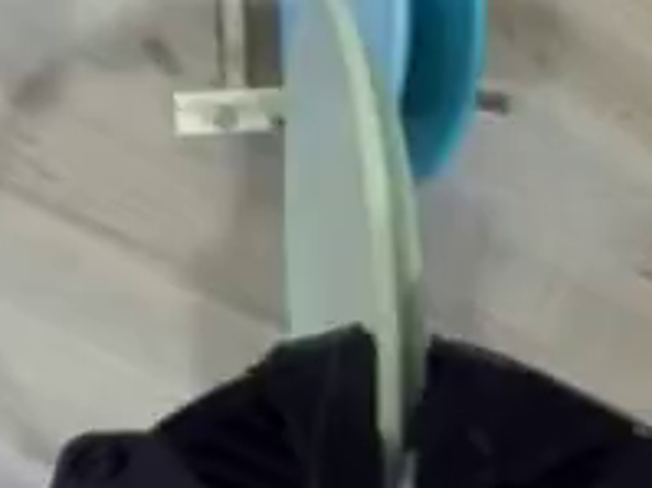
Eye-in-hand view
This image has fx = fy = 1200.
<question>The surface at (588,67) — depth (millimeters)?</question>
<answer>492</answer>
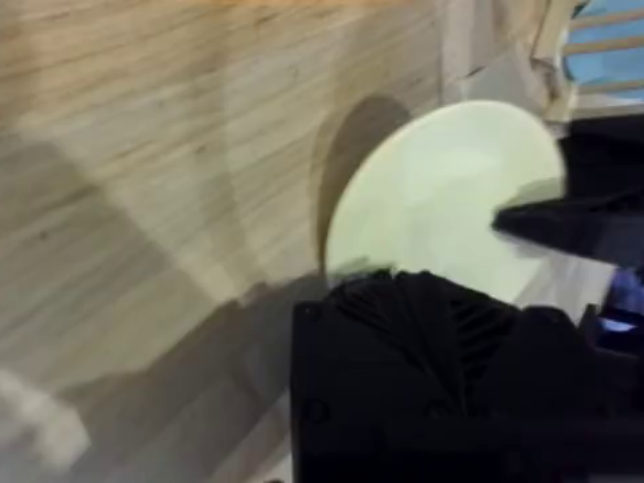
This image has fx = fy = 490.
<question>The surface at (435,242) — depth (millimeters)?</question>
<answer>206</answer>
